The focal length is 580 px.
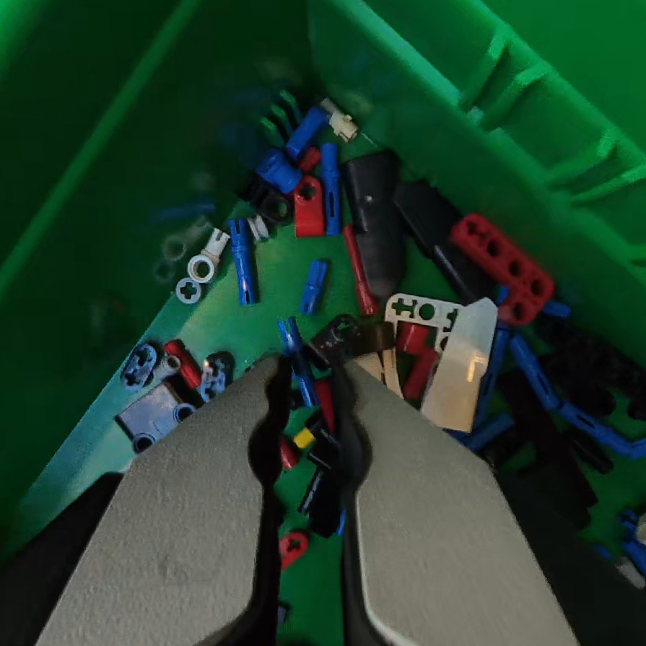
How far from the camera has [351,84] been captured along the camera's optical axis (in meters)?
0.152

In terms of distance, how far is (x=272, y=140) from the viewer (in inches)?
6.32

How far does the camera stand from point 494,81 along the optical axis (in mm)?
109

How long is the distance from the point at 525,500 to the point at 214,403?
5.9cm

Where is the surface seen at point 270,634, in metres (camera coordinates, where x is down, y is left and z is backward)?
(0.042, 0.007, -0.072)

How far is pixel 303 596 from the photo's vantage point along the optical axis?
0.581ft

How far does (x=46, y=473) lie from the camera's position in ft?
0.587

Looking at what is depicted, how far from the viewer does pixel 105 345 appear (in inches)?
6.18

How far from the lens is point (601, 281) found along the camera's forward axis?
0.139m

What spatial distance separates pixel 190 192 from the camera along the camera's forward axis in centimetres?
14.1

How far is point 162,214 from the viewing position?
137 millimetres

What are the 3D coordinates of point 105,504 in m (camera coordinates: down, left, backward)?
(0.028, 0.033, -0.085)

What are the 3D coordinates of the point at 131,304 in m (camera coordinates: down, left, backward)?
(-0.004, 0.050, -0.154)
